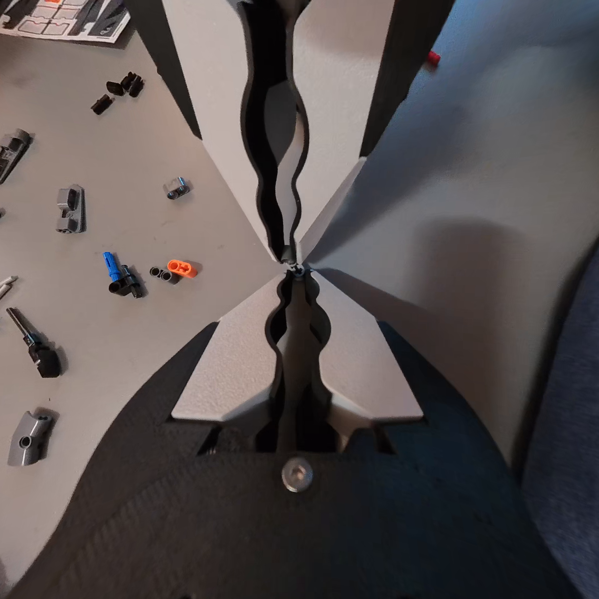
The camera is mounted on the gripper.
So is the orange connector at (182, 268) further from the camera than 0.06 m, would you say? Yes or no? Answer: yes
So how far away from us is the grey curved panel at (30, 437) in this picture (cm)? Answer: approximately 13.6 cm
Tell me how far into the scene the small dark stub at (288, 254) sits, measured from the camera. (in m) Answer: approximately 0.134 m
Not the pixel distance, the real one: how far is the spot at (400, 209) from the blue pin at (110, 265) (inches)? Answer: approximately 7.3 in
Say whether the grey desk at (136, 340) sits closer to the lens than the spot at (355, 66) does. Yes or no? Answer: no
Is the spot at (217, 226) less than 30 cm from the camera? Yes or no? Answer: yes
